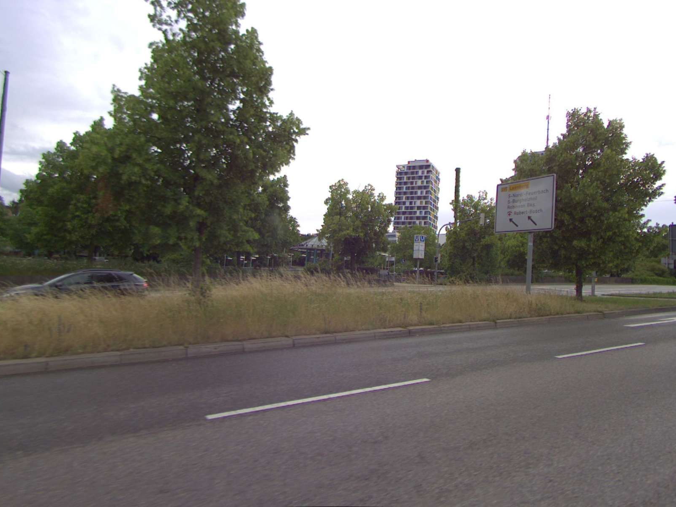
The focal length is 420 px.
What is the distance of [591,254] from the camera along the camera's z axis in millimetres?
17286

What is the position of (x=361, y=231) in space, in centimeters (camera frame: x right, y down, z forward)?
(214, -192, 3730)

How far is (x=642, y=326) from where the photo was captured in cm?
1076

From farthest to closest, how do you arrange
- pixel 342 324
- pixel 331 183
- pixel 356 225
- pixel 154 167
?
pixel 331 183 → pixel 356 225 → pixel 342 324 → pixel 154 167

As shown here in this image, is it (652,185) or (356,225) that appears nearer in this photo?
(652,185)

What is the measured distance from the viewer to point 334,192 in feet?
120

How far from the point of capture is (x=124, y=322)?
25.4ft

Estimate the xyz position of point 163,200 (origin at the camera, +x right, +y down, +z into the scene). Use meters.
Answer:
(-3.61, -1.05, 8.59)

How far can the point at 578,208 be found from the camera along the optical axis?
18.0 m

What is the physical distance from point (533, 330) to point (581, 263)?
9.63 metres

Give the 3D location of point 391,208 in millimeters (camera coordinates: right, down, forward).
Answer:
(4758, -3811, 37225)

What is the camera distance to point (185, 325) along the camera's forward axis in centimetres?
816

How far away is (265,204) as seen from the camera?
30.2m

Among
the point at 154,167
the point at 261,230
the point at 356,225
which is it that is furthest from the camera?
the point at 356,225

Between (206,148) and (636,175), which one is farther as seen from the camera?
(636,175)

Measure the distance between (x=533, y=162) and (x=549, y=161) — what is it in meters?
1.29

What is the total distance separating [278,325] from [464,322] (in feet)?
16.3

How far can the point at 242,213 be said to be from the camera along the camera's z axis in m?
10.1

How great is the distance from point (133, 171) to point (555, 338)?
361 inches

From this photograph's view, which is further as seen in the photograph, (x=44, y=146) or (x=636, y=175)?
(x=44, y=146)

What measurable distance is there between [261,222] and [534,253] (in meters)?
18.6

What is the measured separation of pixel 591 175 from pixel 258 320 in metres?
15.6

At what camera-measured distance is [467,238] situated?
4329 cm
